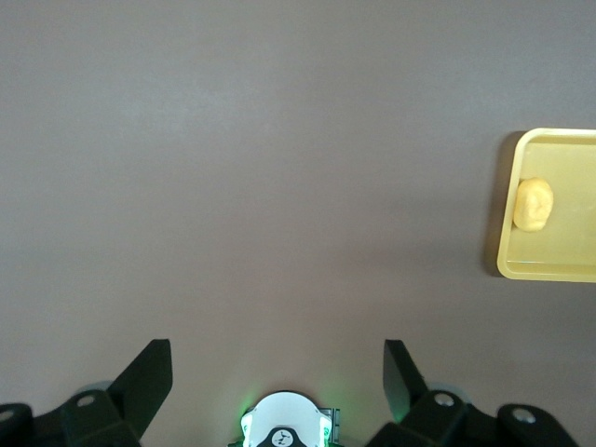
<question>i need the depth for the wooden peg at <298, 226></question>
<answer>No wooden peg in view, so I can't say.</answer>
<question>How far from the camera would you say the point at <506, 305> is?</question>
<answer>Approximately 67.0 centimeters</answer>
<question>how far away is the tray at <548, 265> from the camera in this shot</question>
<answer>Approximately 64.7 centimeters</answer>
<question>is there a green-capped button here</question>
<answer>No</answer>
